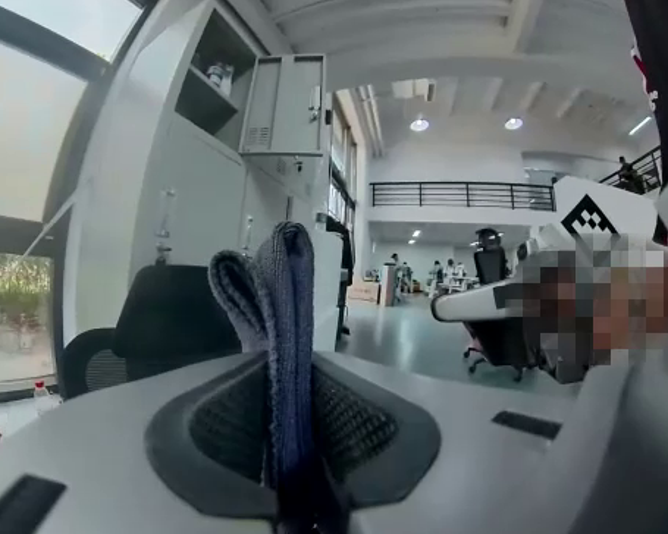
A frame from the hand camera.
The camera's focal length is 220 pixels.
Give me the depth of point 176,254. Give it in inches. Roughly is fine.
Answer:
16 in
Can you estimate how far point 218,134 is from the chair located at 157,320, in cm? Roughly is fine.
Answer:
66 cm
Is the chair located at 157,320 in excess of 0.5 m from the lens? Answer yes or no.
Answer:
no
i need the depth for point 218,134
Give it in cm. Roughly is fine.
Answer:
63 cm
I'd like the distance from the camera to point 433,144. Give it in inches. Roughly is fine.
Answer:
254 in
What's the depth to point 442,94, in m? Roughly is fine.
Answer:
4.72 m
